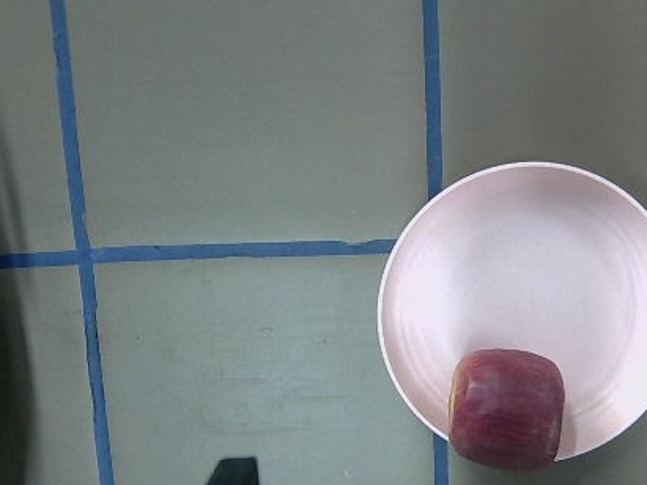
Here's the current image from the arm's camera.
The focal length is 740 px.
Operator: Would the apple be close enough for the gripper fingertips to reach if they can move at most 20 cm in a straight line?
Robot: no
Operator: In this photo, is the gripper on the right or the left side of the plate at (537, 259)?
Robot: left
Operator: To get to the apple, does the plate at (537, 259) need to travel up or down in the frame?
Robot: down
